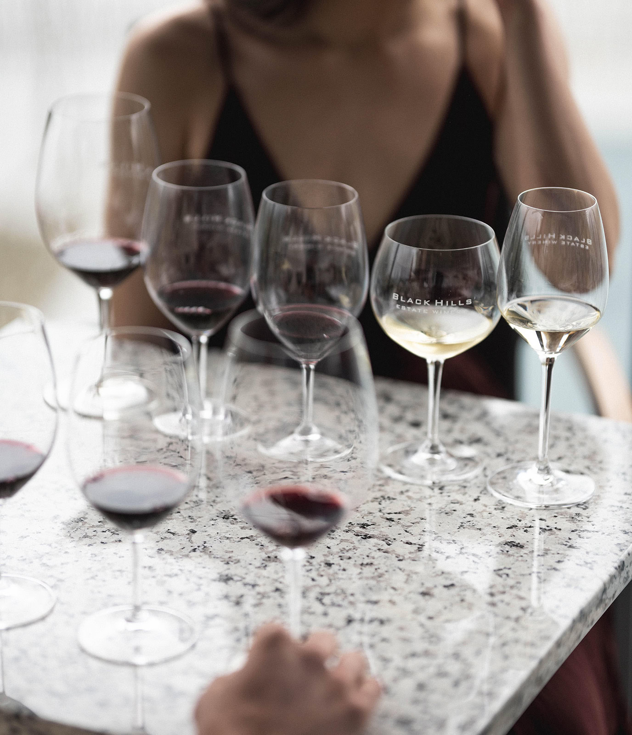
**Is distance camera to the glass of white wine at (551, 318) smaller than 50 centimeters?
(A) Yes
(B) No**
(B)

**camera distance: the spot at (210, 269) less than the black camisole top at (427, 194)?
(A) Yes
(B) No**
(A)

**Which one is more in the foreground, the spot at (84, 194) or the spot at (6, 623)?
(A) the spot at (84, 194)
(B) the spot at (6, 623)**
(B)

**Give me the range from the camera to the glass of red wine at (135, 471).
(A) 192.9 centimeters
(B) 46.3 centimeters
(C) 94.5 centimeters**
(C)

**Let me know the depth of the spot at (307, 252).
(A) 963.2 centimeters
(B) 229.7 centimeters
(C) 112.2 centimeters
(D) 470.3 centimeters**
(C)

